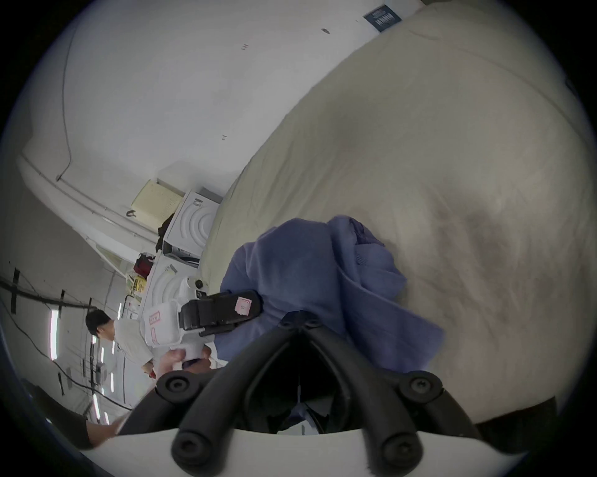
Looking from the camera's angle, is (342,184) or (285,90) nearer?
(342,184)

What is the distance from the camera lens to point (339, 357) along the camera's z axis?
0.197 feet

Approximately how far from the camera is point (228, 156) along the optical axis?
48.15 inches

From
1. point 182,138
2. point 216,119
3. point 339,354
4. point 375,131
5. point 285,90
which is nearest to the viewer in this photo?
point 339,354

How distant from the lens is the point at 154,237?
167.5 cm

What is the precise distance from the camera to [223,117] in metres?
0.938

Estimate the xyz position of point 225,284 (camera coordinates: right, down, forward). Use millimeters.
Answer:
(-95, 60, 212)

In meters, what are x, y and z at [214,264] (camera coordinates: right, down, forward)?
(-0.327, 0.099, 0.630)

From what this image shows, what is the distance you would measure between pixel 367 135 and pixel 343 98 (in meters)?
0.201

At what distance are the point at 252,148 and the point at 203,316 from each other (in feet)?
4.111

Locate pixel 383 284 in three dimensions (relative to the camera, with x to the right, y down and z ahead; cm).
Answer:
(5.8, 3.1, 10.9)

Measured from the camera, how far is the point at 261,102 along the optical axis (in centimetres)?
85.7

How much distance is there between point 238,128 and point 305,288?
1259 mm

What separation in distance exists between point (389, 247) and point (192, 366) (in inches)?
11.69

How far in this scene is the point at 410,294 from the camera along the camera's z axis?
100mm

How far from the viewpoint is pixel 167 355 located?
0.574ft

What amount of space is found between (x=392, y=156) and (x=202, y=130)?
1372mm

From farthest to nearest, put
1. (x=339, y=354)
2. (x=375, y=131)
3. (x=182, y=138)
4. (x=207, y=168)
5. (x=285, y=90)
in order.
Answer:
(x=207, y=168) > (x=182, y=138) > (x=285, y=90) > (x=375, y=131) > (x=339, y=354)

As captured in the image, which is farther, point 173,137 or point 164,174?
point 164,174

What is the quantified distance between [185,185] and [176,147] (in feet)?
1.545

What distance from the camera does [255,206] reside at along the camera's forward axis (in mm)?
450

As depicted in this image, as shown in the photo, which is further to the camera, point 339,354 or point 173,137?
point 173,137

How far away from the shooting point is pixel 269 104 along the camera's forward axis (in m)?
0.866
